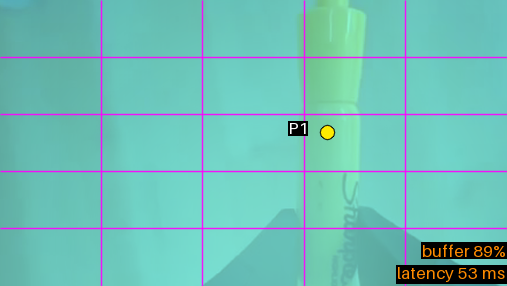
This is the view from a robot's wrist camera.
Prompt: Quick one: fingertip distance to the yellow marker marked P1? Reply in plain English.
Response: 32 mm away.

